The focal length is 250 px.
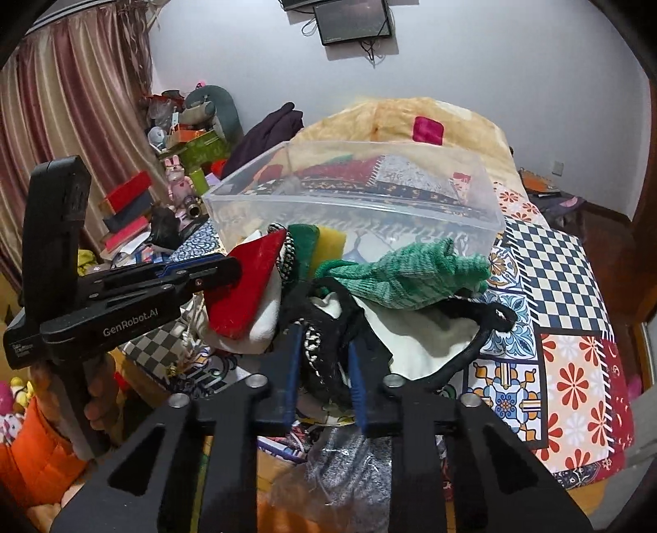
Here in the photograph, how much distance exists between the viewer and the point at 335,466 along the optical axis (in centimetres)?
10.5

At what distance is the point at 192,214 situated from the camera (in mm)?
918

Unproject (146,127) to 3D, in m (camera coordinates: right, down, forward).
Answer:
(-1.408, -1.166, 1.440)

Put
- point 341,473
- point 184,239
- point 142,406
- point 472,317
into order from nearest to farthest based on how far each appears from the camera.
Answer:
point 341,473 → point 472,317 → point 142,406 → point 184,239

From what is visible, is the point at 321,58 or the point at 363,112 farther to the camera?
the point at 321,58

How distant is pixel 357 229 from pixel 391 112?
60.5 centimetres

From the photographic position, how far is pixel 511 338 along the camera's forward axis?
0.147 meters

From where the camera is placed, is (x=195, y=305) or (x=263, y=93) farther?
(x=263, y=93)

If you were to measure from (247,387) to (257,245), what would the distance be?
11.0 cm

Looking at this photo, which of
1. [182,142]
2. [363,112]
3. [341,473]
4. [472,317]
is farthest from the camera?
[182,142]

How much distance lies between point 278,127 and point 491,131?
28.12 inches

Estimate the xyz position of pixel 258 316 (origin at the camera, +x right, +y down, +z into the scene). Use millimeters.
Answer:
(-35, 25, 137)

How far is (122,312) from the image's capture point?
0.087 meters

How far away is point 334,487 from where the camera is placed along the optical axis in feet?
0.315

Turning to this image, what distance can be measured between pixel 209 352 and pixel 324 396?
0.394 feet

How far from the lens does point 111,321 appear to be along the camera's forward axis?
3.27 inches

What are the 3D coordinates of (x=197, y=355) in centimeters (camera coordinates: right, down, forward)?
(-9.8, 6.7, 17.7)

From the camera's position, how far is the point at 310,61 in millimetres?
1117

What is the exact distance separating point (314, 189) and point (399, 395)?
0.319m

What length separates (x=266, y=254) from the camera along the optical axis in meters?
0.154

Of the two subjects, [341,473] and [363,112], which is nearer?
[341,473]

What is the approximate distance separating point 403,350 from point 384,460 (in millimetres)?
63

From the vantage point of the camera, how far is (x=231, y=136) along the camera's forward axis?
4.998 ft
